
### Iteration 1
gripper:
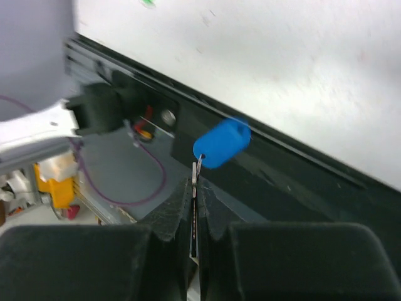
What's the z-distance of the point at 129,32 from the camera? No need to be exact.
roughly 19 in
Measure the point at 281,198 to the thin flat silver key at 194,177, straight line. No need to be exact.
roughly 12 in
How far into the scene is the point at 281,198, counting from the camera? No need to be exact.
roughly 16 in

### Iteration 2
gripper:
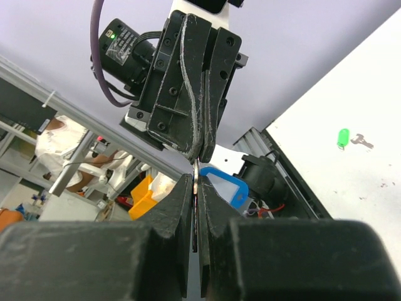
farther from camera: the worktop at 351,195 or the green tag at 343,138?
the green tag
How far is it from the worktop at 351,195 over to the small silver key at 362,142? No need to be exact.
roughly 5 in
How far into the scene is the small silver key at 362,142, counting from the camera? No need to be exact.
roughly 20 in
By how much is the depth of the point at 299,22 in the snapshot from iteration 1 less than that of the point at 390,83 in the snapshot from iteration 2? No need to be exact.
10 in
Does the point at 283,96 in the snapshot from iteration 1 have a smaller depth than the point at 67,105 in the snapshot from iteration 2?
yes
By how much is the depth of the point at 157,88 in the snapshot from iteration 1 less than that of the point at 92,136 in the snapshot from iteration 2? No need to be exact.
16 in
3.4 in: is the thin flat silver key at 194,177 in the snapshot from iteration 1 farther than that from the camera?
yes
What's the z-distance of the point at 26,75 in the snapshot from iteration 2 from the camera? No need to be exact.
roughly 24 in
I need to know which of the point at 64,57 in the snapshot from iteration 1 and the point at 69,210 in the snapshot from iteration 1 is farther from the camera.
the point at 69,210 in the snapshot from iteration 1
